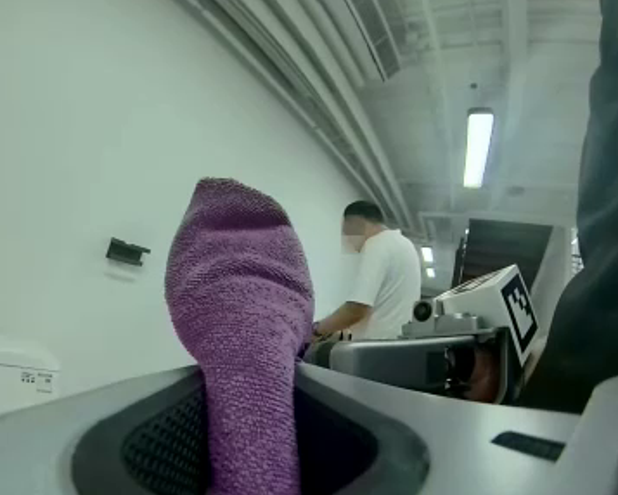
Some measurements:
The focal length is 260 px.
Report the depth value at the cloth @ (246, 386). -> 82 millimeters
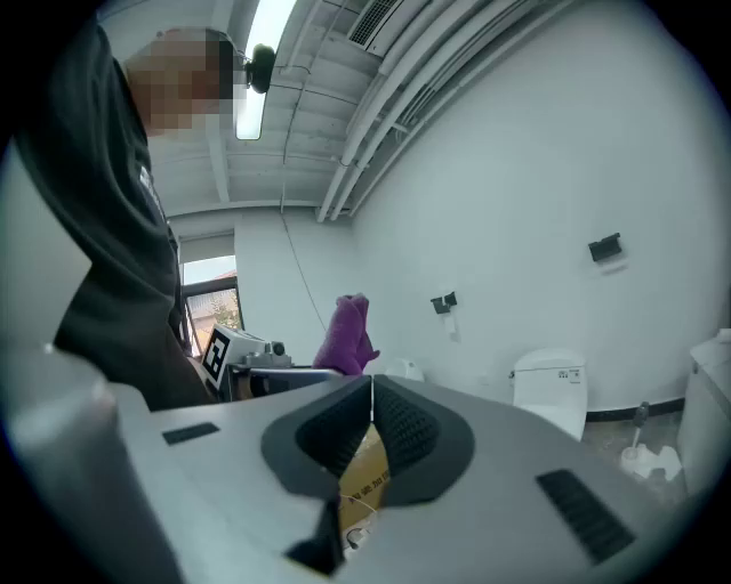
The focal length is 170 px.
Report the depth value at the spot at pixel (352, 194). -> 2188 millimeters
